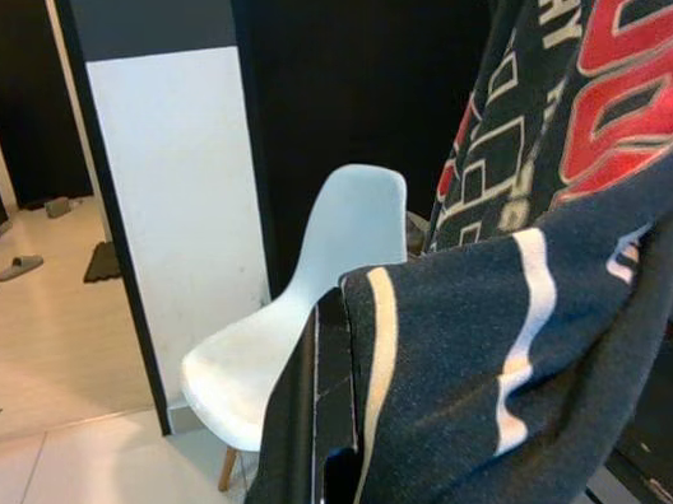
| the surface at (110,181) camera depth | 111 cm |
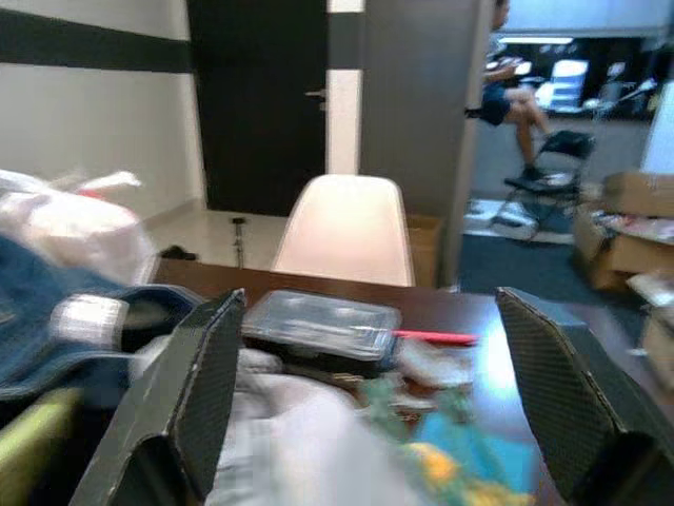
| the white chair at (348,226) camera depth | 102 cm |
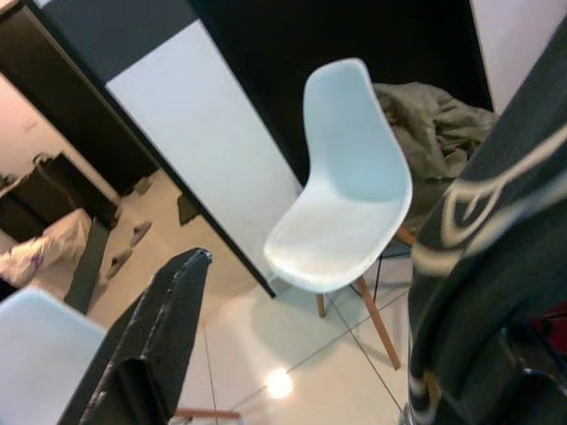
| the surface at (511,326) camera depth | 7 cm |
